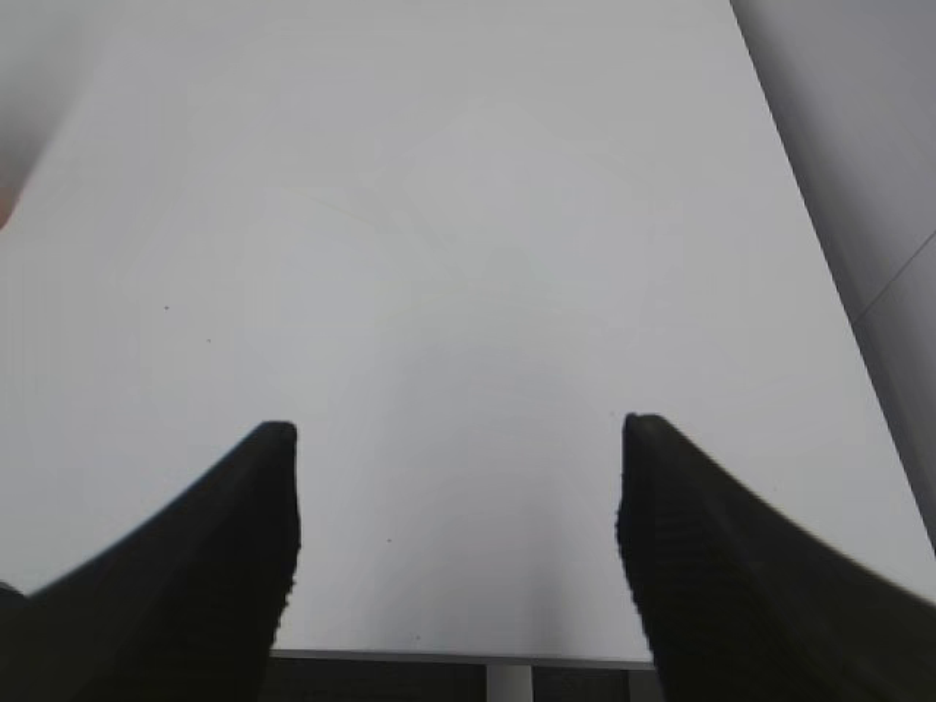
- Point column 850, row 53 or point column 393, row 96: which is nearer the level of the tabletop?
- Point column 393, row 96.
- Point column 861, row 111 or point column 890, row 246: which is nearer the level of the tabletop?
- Point column 890, row 246.
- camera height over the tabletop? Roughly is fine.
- 13 in.
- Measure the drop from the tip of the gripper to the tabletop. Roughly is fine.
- 8 in.
